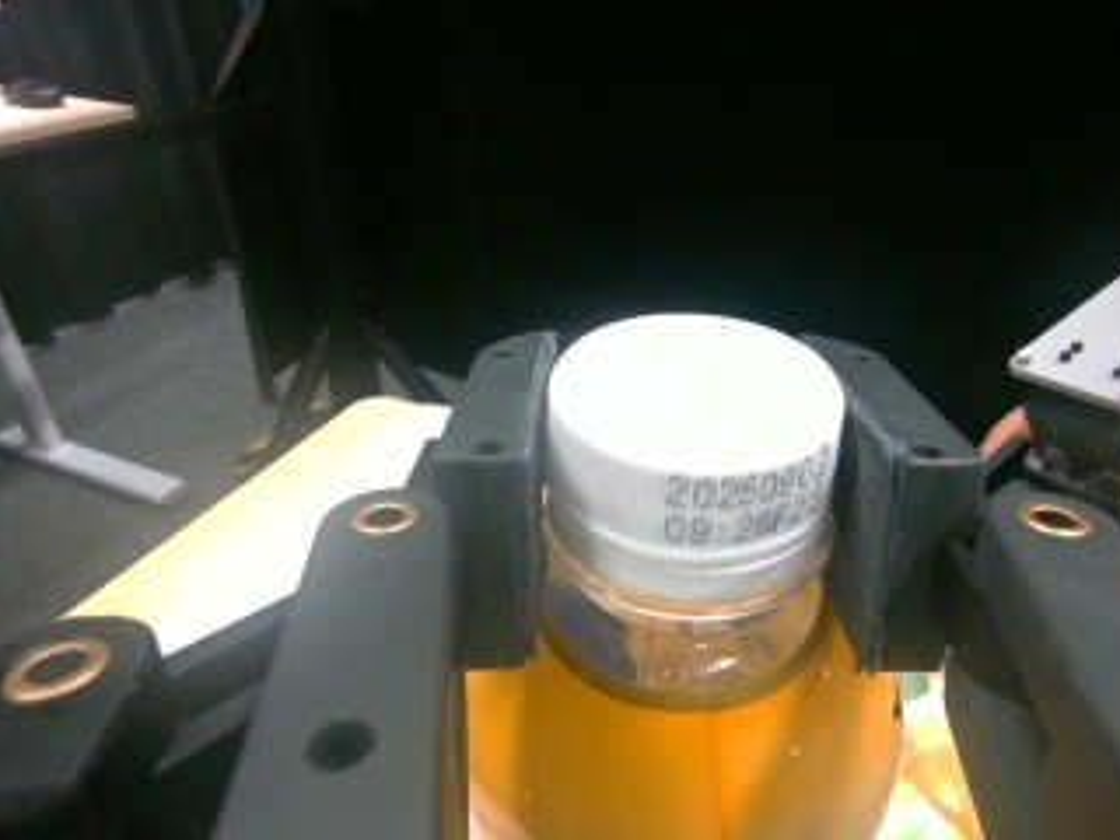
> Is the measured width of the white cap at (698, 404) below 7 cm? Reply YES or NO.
YES
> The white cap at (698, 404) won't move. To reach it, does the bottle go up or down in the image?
up
